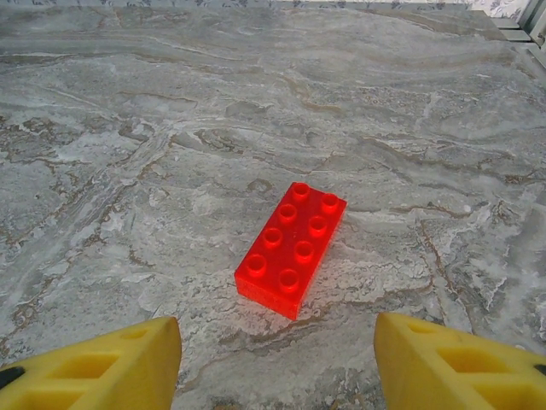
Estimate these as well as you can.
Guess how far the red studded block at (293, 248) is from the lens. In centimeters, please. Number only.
15.5
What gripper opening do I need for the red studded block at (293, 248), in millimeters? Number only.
31
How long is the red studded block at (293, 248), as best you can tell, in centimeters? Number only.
6.4
